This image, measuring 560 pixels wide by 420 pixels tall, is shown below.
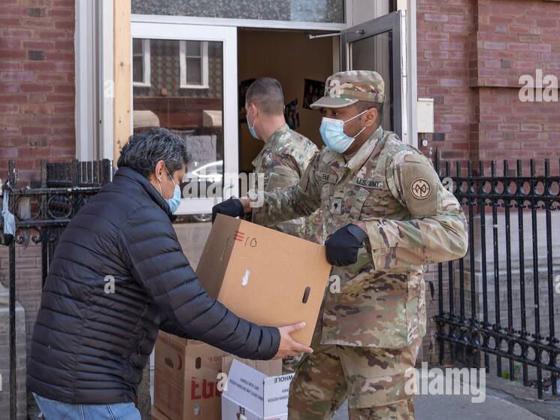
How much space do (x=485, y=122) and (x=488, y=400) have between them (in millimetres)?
2682

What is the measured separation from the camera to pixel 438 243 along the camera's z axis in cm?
310

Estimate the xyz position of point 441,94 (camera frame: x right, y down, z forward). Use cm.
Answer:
(147, -106, 719)

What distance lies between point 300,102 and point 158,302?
671 cm

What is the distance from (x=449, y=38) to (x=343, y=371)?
15.2 feet

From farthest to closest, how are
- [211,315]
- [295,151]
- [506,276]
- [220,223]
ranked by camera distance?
[506,276], [295,151], [220,223], [211,315]

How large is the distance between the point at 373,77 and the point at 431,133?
3.83 meters

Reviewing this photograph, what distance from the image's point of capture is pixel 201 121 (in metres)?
6.84

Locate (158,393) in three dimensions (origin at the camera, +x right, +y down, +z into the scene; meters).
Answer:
(-0.65, 0.98, 4.06)

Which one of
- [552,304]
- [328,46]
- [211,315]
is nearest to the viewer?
[211,315]

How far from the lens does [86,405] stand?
263 centimetres

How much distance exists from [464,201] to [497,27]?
189 cm

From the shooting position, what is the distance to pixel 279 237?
3.02 meters

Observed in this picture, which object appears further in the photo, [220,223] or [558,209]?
[558,209]

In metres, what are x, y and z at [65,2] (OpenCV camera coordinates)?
(-1.64, -1.59, 5.82)

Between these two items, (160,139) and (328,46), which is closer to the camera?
(160,139)

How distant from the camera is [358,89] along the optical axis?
335cm

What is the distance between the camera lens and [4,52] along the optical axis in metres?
5.61

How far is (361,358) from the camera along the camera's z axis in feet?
10.6

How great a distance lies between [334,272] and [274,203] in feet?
2.21

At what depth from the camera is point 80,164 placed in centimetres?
412

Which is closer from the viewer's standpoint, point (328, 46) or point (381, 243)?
point (381, 243)

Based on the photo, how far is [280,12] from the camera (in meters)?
7.27
